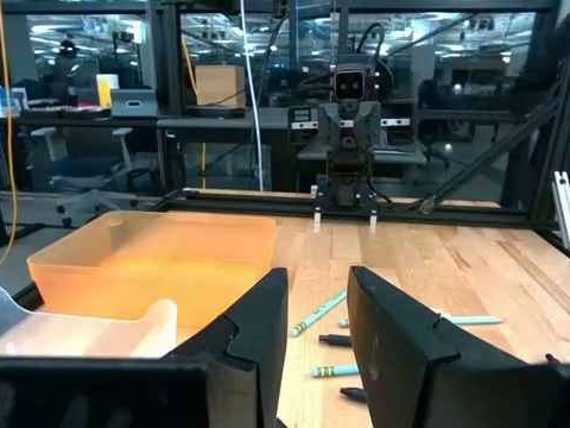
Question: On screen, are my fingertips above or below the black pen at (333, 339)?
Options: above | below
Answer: above

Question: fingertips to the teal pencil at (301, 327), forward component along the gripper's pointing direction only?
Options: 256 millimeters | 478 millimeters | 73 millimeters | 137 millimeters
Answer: 256 millimeters

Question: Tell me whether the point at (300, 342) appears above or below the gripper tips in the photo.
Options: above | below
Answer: below

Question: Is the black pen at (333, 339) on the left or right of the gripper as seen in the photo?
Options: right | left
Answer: right

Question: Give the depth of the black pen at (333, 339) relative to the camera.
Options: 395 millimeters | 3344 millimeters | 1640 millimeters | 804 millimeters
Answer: 395 millimeters

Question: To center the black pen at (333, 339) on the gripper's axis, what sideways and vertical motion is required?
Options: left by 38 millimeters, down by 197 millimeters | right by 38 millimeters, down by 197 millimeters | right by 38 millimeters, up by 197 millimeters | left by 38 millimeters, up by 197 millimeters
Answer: right by 38 millimeters, down by 197 millimeters

